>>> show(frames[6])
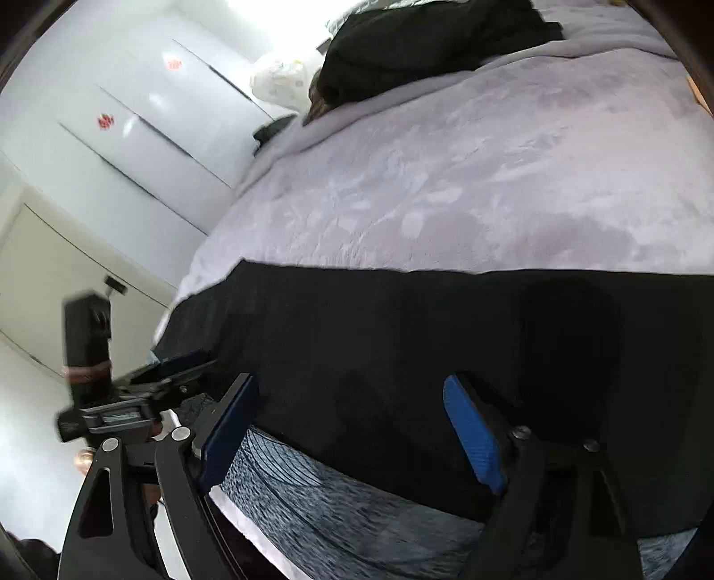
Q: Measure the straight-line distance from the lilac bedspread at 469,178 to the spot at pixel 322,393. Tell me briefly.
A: I get 15.8 cm.
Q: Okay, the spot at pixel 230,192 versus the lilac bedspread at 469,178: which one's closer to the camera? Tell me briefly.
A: Pretty sure it's the lilac bedspread at 469,178.
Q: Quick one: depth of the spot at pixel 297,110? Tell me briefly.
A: 167.0 cm.
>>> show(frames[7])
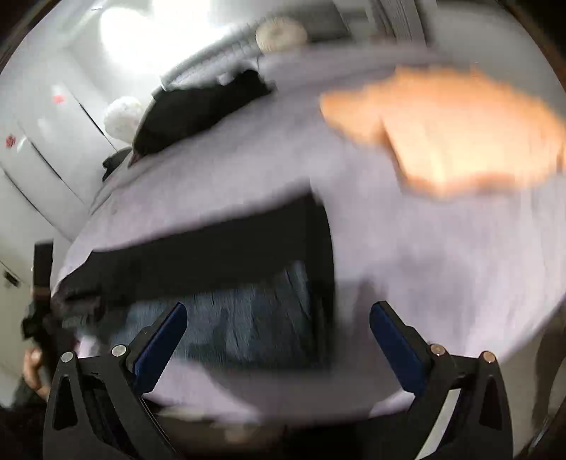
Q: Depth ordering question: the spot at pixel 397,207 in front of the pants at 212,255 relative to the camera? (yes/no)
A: Yes
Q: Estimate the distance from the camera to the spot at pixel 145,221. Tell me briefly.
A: Around 35.1 cm.
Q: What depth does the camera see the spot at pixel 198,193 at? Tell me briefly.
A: About 31.2 cm.
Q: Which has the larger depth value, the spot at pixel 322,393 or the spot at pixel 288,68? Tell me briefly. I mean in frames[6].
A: I think the spot at pixel 288,68.
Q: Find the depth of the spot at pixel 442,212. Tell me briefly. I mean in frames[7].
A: It's about 14.6 cm away.
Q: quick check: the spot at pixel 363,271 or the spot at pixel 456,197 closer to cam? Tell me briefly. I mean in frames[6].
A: The spot at pixel 456,197 is closer.
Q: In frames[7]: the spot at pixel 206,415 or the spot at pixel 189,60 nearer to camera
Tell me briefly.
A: The spot at pixel 206,415 is closest.
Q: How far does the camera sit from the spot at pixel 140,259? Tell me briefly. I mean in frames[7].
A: 28.2 cm or so.
